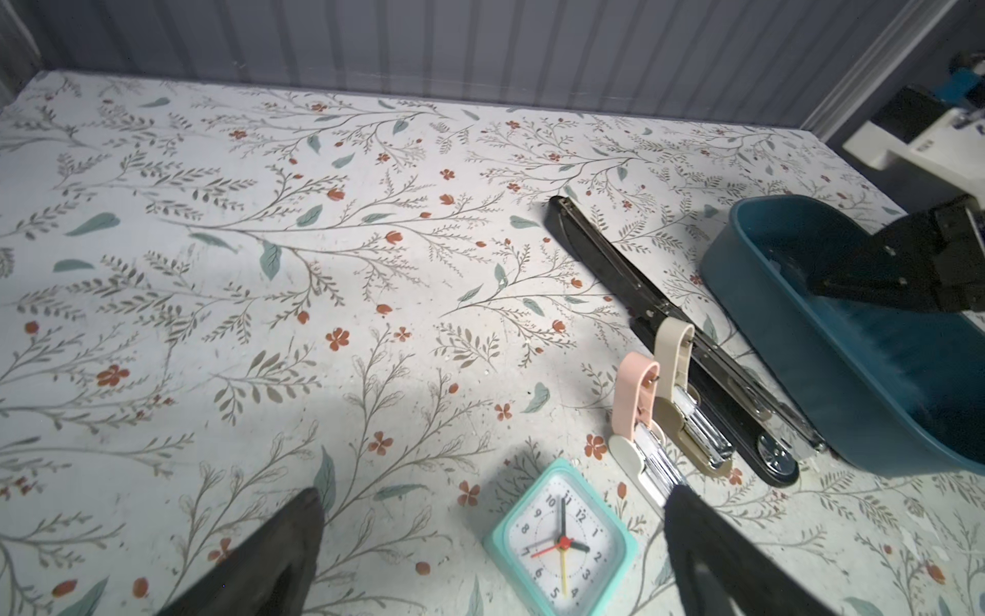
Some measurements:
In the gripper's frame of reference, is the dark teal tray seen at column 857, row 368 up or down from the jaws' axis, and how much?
5.6 cm down
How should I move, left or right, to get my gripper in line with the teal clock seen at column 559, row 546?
right
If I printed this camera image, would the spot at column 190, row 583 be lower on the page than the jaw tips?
yes
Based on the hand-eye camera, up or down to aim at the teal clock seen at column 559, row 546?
down
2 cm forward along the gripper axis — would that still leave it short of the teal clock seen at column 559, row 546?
yes
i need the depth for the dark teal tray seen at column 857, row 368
24.1 cm
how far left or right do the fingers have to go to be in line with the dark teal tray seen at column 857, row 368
25.6 cm right
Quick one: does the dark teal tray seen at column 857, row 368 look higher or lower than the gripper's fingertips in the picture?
higher
